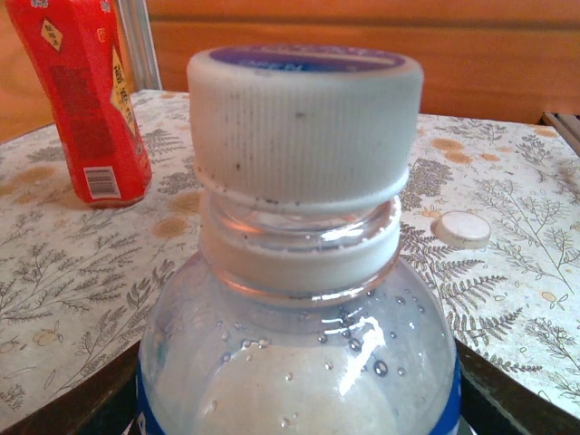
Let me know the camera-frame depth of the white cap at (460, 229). 28.1 centimeters
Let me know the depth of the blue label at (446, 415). 6.8 centimeters
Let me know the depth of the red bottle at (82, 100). 27.2 centimeters
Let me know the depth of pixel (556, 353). 19.6 centimeters
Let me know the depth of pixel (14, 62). 50.6 centimeters
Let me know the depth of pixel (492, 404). 6.3 centimeters
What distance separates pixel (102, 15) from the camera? 25.7 centimeters
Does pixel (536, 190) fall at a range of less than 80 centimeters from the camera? Yes
